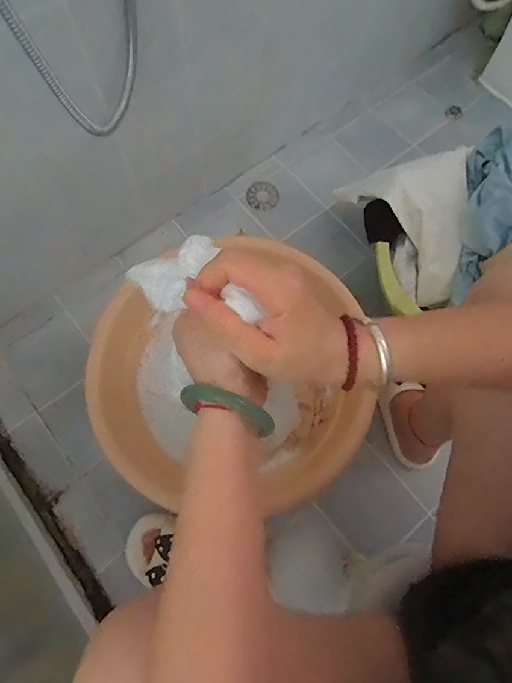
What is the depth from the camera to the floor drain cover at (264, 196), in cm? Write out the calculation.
Edges: (244, 196), (280, 196)
Real size across the view ≈ 8.2 cm
Size in pixels = 280 - 244 = 36 px
Focal length ≈ 380 px
Depth = focal length * real size / size in pixels = 380 * 8.2 / 36 = 86.6 cm
